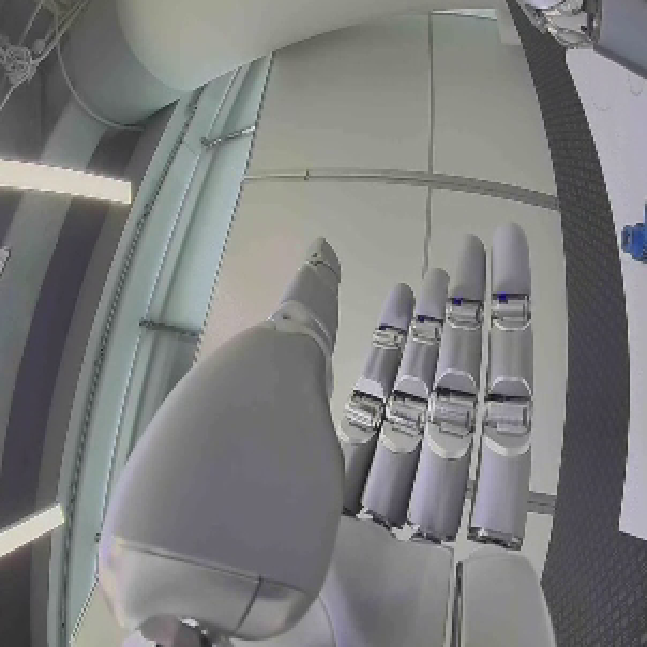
From where the picture was taken, the spot at (532, 196) is about 34.0 inches away.
The depth at the spot at (198, 170) is 80.3 inches.
The distance between the camera and the spot at (457, 198) comes out to 37.9 inches.
Going straight from the spot at (65, 498) to the spot at (198, 170) covers 81.4 inches.
The depth of the spot at (61, 151) is 47.8 inches.
Comparing the spot at (138, 125) with the spot at (277, 245), the object at greater depth is the spot at (138, 125).
